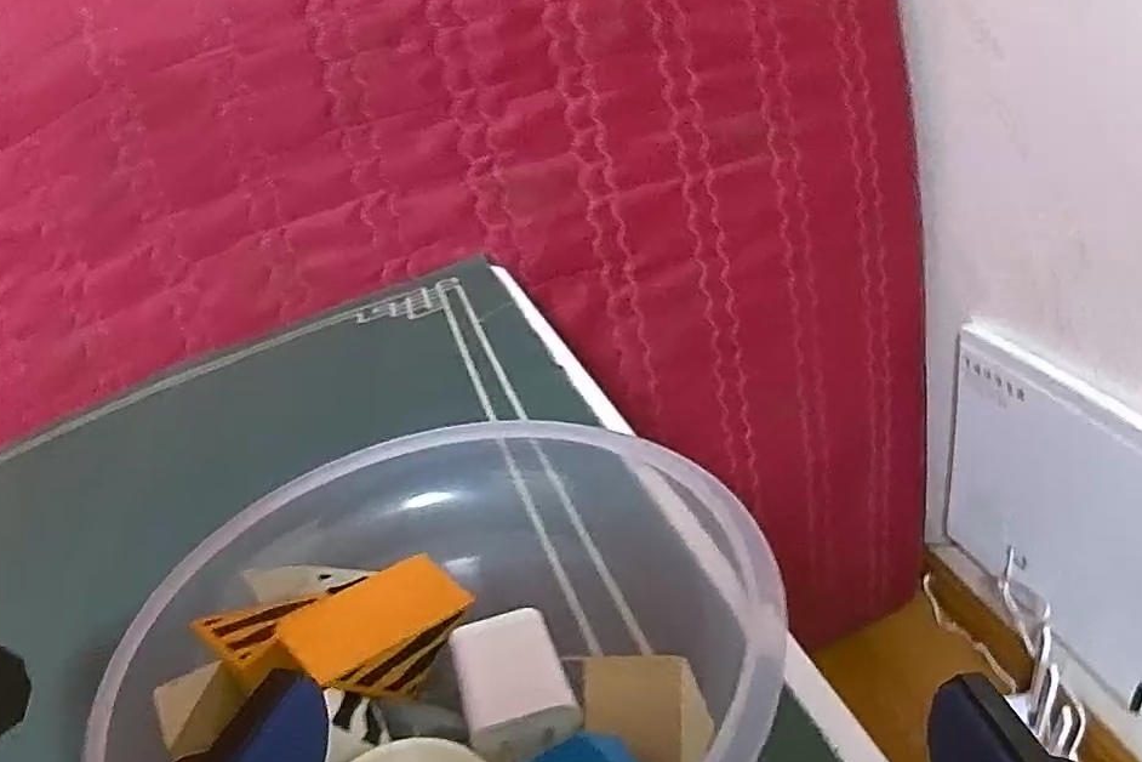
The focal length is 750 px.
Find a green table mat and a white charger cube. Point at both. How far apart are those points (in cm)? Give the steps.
Green table mat: at (138, 465), depth ≈ 42.0 cm
White charger cube: at (508, 671), depth ≈ 20.1 cm
Gap in the image plane ≈ 29.2 cm
Depth gap = 42.0 - 20.1 = 21.9 cm
Distance = sqrt(gap in the image plane^2 + depth gap^2) = sqrt(29.2^2 + 21.9^2) = 36.5 cm
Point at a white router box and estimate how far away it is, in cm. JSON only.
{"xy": [1084, 513], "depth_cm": 70.4}
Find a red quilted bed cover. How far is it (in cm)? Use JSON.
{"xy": [199, 4], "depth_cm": 46.8}
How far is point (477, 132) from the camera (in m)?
0.609
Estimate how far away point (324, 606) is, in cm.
21.3
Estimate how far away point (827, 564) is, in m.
0.996
